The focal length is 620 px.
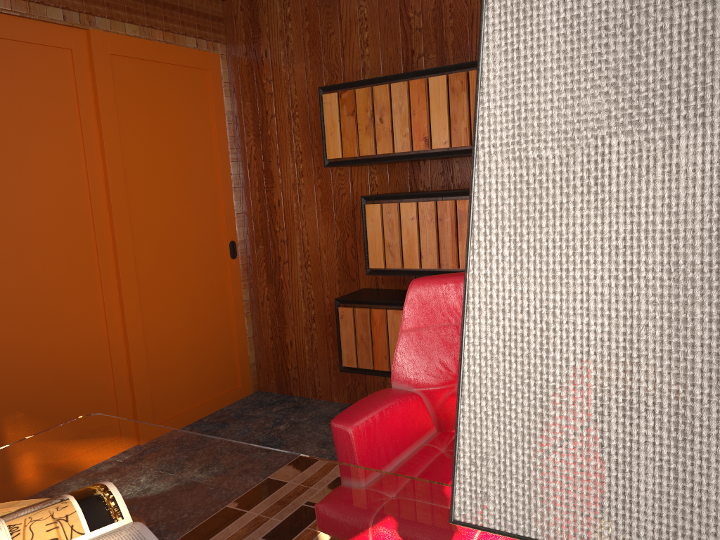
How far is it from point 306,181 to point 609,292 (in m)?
3.33

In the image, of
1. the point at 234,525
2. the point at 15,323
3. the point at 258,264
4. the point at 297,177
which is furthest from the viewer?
the point at 258,264

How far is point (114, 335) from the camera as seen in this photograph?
3089 mm

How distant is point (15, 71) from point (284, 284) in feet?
5.75

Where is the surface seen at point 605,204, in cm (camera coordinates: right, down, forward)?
(11, -3, 27)

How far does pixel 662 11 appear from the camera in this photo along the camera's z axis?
0.84ft

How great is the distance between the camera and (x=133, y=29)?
3.13 m

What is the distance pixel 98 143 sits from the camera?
300cm

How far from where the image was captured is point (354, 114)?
295 cm

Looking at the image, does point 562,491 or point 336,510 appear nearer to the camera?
point 562,491

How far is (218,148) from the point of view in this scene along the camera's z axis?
3.65 meters

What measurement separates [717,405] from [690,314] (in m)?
0.04

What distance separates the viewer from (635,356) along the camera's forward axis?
270 millimetres

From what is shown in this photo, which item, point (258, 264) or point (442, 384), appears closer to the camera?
point (442, 384)

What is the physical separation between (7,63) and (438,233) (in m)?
1.99

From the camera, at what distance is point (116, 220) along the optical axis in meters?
3.06

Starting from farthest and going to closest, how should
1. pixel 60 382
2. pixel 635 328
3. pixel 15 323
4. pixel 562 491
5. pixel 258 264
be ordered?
pixel 258 264 → pixel 60 382 → pixel 15 323 → pixel 562 491 → pixel 635 328

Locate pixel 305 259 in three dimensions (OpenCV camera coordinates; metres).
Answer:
(-0.32, -0.06, 3.63)

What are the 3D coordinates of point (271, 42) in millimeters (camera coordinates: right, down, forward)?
(-502, -1283, 3517)

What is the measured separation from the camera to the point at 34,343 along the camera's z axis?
9.02 ft

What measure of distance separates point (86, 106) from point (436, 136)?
165 centimetres

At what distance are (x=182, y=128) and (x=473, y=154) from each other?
11.1ft

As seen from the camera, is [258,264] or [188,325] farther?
[258,264]
